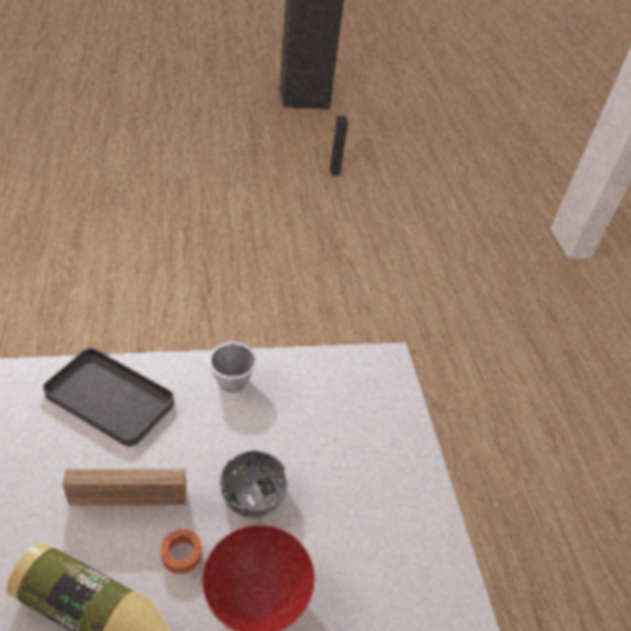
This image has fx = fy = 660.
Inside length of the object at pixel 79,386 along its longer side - 16.8 cm
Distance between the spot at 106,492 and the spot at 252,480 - 19.1 cm
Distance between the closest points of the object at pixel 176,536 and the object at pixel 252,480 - 5.5 cm
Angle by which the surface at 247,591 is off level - 0°
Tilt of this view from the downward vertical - 46°
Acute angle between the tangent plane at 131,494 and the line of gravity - 0°
